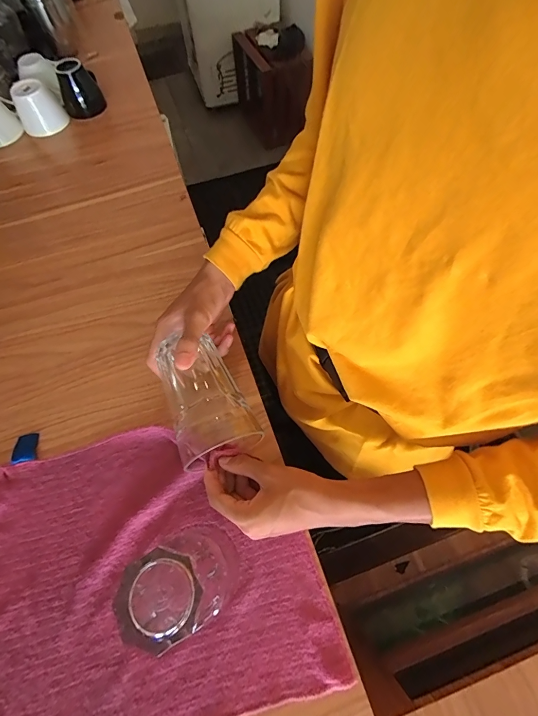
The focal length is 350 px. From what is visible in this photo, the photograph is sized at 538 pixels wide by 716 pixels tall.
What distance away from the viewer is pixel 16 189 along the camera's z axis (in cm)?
63.7

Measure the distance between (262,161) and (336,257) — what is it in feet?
7.249

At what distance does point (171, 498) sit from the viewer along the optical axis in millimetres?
392

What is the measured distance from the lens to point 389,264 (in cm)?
24.9

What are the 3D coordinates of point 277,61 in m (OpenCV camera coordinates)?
(0.041, -1.494, 1.749)

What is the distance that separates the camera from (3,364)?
1.586 feet

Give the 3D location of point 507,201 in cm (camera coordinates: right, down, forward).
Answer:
(11.6, -7.6, 16.9)

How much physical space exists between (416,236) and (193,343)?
223 mm

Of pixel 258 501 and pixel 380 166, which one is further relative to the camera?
pixel 258 501

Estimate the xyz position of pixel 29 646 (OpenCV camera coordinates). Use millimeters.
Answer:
(-235, 285, 342)

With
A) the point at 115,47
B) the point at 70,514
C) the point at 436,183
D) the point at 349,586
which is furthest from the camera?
the point at 115,47

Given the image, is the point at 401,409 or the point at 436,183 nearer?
the point at 436,183

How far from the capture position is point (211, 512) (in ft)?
1.272

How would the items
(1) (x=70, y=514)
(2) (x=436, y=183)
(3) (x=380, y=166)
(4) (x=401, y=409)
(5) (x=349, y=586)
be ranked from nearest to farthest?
1. (2) (x=436, y=183)
2. (3) (x=380, y=166)
3. (4) (x=401, y=409)
4. (1) (x=70, y=514)
5. (5) (x=349, y=586)

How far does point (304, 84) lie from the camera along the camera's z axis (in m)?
1.854

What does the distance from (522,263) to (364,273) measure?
111mm

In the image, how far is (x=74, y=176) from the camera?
64.9cm

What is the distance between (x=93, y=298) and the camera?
0.521 meters

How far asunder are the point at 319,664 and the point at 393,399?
25.9 cm

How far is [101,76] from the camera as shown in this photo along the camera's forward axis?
30.56 inches

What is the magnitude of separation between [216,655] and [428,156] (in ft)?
1.454

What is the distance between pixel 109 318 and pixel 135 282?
0.069 m
